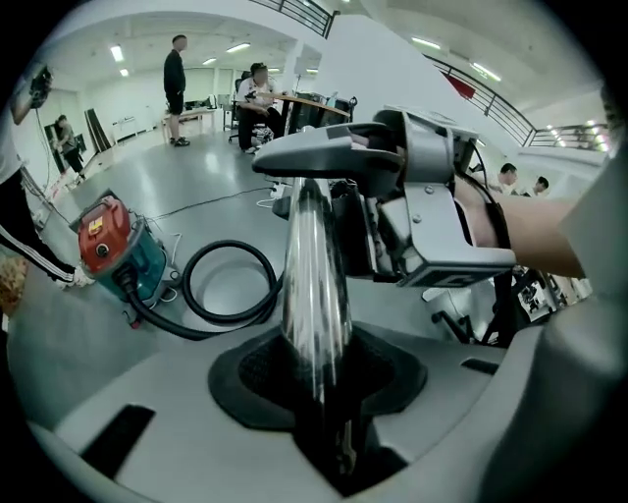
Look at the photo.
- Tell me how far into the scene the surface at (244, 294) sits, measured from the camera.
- Looks like 0.651 metres.
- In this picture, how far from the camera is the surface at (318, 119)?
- It's roughly 1.320 metres from the lens.
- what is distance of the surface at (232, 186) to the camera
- 1.149 metres, roughly.
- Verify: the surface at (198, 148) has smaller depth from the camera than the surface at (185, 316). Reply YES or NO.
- NO
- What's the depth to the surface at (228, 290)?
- Somewhere near 0.638 metres.
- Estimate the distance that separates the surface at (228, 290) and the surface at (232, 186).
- Estimated: 0.958 metres.
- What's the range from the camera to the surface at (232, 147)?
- The camera is 1.747 metres from the surface at (232, 147).
